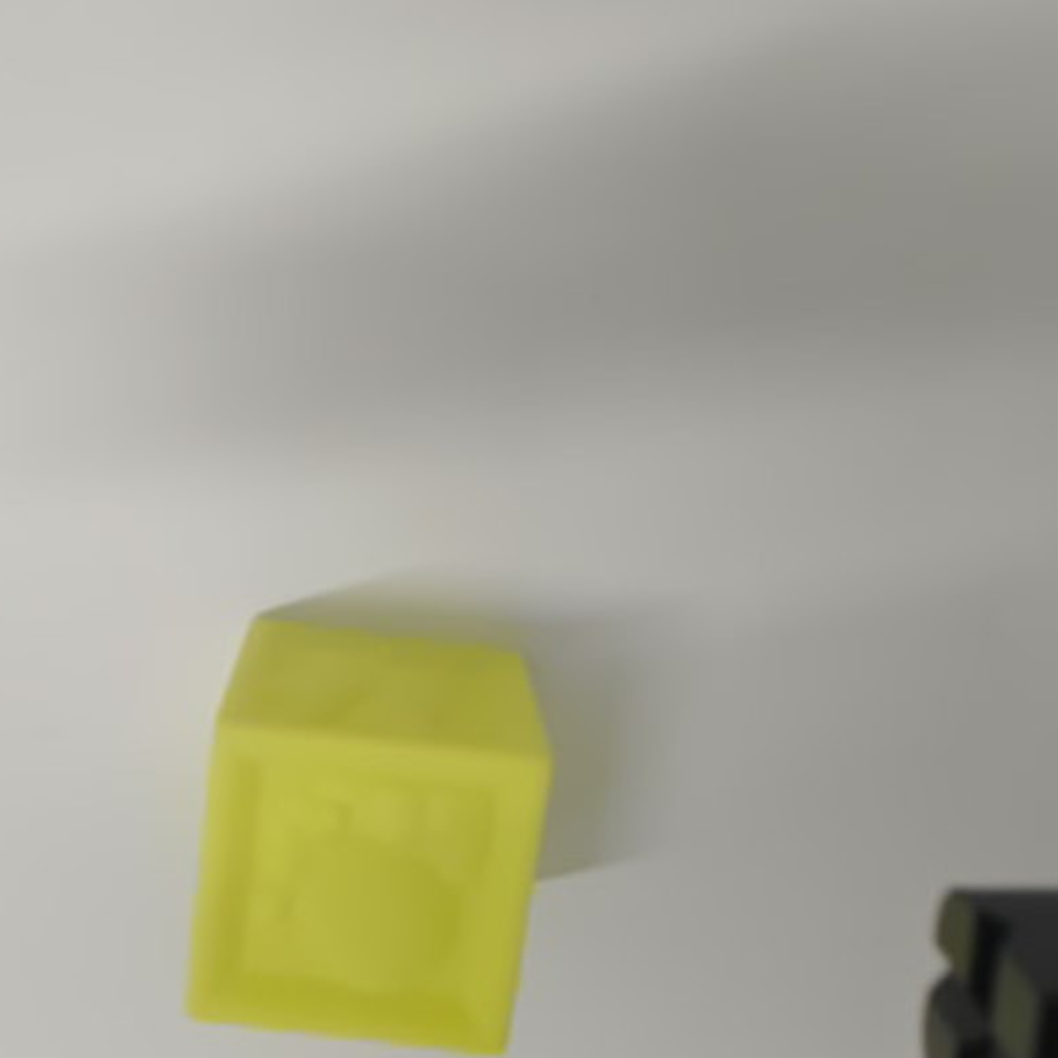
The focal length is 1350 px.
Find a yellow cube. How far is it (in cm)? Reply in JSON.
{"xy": [381, 764], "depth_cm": 21.5}
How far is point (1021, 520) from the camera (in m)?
0.256
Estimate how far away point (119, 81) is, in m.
0.236
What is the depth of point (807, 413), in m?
0.251
